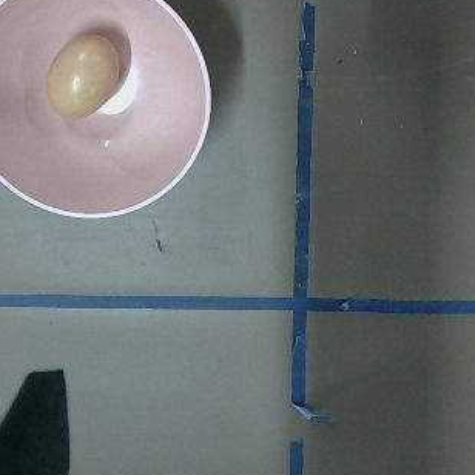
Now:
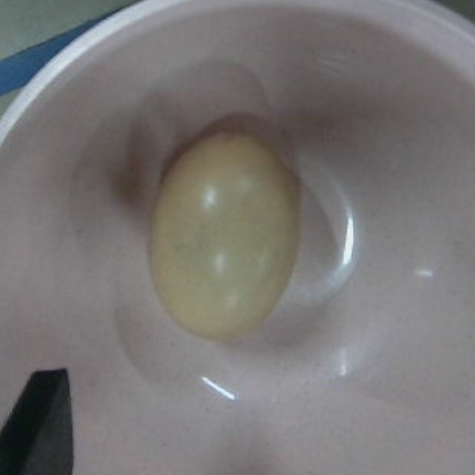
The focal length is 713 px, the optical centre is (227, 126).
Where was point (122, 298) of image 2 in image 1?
[32, 85]
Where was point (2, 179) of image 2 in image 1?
[3, 12]
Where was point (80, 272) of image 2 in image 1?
[19, 64]
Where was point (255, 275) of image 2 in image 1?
[88, 94]
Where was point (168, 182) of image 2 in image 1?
[69, 44]
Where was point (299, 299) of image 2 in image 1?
[109, 121]
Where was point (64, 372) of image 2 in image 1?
on the gripper
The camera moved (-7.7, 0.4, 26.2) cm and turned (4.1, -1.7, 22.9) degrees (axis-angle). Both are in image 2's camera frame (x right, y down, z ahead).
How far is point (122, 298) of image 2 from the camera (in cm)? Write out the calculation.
Same point in image 1: (32, 85)
Lens distortion: small
Without the rotation = (32, 85) rotated by (-4.1, 1.7, -22.9) degrees = (63, 209)
Shift in y = 209 − 298 = -89 px
Pixels from centre = 209 − 126 = 83 px
Depth = (focal length × move down − pixels from centre × move ahead) ÷ shift = (713 × 0.4 − 83 × 26.2) ÷ (-89) = (285.2 − 2174.6) ÷ (-89) = -1889.4 ÷ (-89) = 21.2 cm
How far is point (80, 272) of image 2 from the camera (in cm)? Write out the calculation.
Same point in image 1: (19, 64)
Lens distortion: small
Without the rotation = (19, 64) rotated by (-4.1, 1.7, -22.9) degrees = (44, 195)
Shift in y = 195 − 272 = -77 px
Pixels from centre = 195 − 126 = 69 px
Depth = (focal length × move down − pixels from centre × move ahead) ÷ shift = (713 × 0.4 − 69 × 26.2) ÷ (-77) = (285.2 − 1807.8) ÷ (-77) = -1522.6 ÷ (-77) = 19.8 cm
